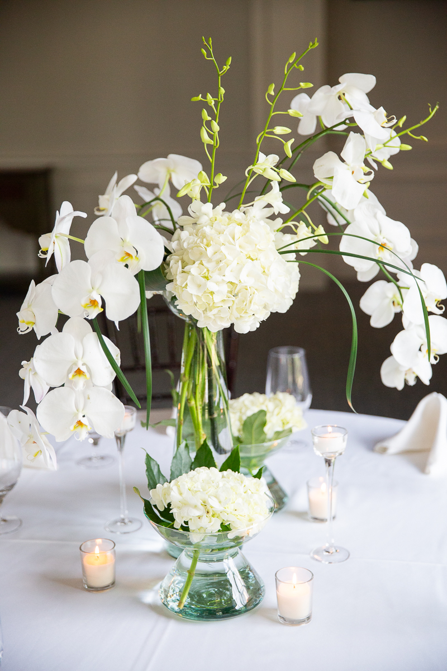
### What is the distance between the camera and the tall stemmed candle holder at (329,452)?
1.32 m

### What is the distance between the camera and the white hydrangea at (231,266)?
1.13 m

### What is the distance between the camera and the glass compote bowl at (211,573)?
1.19 m

### What is the distance between the camera and the clear glass votive holder at (294,595)?
1.16 m

